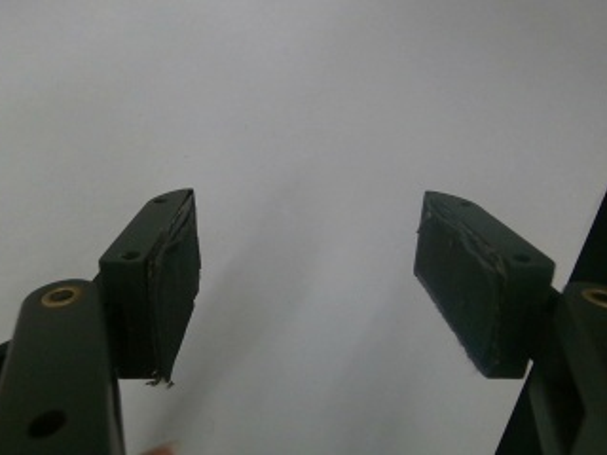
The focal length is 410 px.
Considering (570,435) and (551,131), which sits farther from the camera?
(551,131)

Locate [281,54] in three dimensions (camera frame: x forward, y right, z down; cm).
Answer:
(17.9, -1.0, -7.6)

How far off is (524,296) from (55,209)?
14.3cm

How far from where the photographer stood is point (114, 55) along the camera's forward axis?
162 millimetres

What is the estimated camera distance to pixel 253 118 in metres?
0.167

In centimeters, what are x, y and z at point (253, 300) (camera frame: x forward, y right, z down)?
(14.5, -1.8, 2.6)

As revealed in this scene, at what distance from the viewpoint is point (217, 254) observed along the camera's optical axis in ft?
0.482

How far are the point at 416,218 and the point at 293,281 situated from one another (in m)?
0.058

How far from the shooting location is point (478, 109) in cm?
19.3

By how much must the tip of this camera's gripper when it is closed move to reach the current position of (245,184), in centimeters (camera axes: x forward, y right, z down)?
(4.9, -2.2, -1.2)

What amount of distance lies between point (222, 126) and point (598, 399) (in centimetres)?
14.3

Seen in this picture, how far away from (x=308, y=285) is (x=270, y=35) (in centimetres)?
11.2

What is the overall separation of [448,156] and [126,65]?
140 millimetres

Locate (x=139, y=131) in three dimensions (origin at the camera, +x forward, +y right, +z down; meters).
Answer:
(0.155, -0.063, -0.037)

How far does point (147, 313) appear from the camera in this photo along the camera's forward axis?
7.6 centimetres

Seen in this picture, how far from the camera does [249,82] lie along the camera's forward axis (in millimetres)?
172

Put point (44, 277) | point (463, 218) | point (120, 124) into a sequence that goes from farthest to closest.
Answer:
1. point (120, 124)
2. point (44, 277)
3. point (463, 218)

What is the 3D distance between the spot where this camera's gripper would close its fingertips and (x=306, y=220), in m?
0.050

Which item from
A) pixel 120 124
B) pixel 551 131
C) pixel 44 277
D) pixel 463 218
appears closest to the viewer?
pixel 463 218

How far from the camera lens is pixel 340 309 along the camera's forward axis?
151mm

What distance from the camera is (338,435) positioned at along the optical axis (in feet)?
0.450

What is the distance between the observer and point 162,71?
16.5cm

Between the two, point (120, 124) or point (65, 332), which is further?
point (120, 124)

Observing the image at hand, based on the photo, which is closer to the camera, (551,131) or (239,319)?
(239,319)

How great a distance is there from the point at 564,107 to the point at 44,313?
0.230 m

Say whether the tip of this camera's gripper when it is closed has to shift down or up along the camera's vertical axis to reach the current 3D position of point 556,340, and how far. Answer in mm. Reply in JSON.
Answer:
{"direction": "down", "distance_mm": 24}

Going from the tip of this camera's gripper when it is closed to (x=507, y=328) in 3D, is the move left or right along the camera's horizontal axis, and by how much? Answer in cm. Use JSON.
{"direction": "right", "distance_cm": 3.8}
